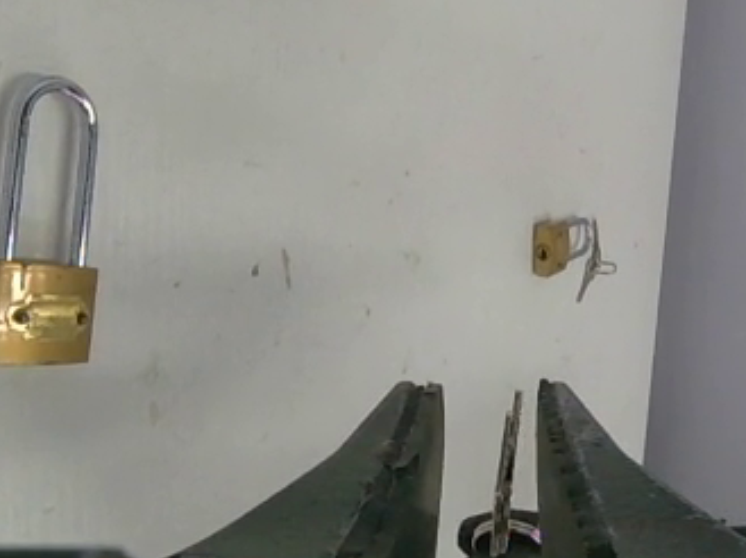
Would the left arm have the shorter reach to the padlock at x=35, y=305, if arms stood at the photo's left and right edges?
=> yes
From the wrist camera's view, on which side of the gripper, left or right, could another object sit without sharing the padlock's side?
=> right
